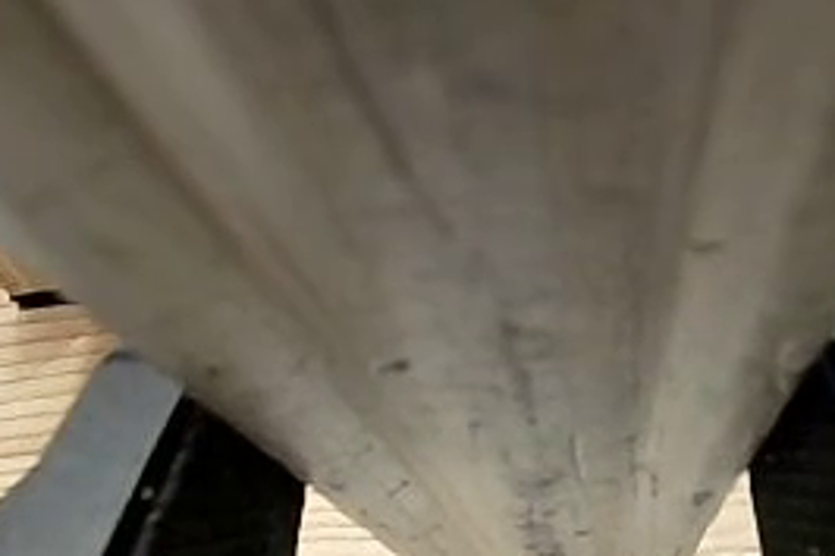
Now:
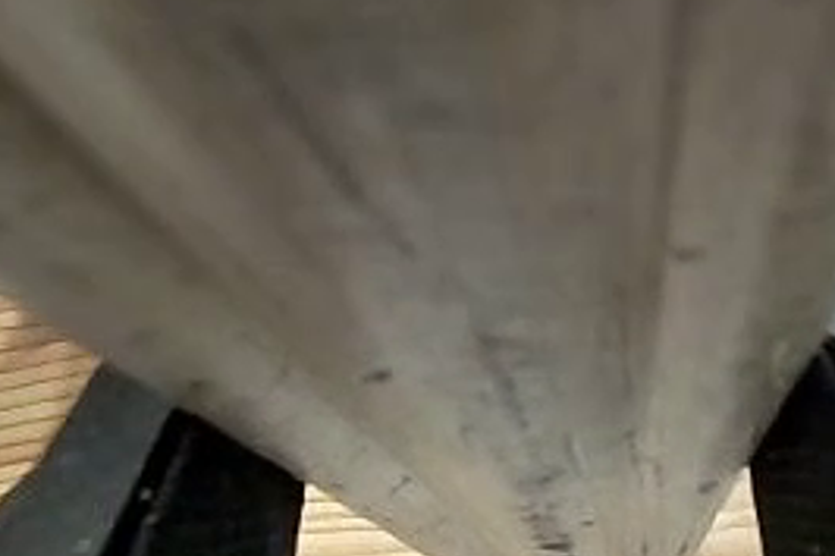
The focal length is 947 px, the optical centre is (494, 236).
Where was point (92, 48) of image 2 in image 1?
moved
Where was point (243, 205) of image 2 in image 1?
moved
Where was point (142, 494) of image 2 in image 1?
on the gripper
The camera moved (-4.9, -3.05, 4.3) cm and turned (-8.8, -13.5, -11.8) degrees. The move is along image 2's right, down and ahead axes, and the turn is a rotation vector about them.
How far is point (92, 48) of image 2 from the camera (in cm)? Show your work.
Match in image 1: it moved, so can't triangulate
Depth ~ 4.1 cm
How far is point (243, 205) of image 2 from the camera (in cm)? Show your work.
Match in image 1: it moved, so can't triangulate
Depth ~ 4.9 cm
